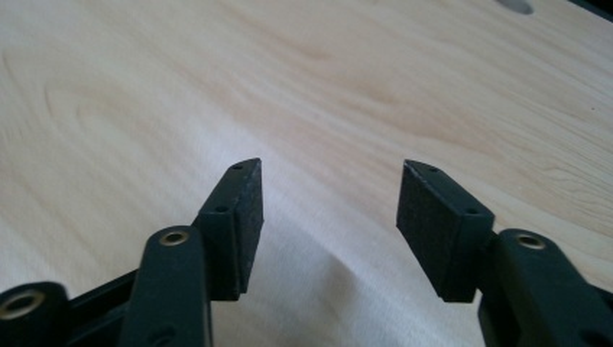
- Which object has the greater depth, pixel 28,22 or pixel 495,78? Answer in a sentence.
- That's pixel 495,78.
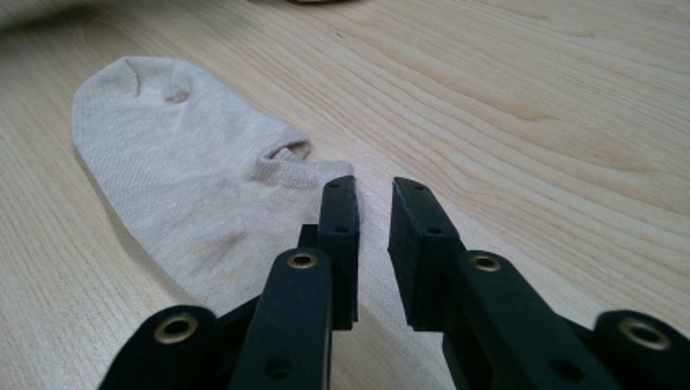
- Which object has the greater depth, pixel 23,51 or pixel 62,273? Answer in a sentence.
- That's pixel 23,51.
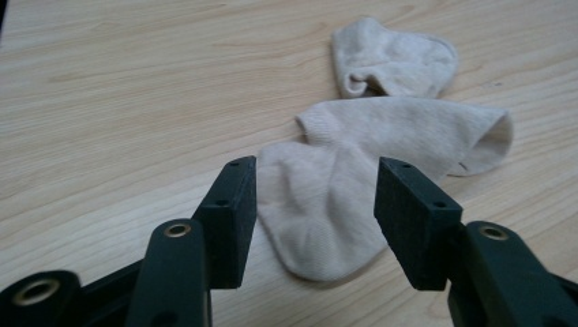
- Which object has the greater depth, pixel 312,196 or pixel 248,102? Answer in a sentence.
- That's pixel 248,102.
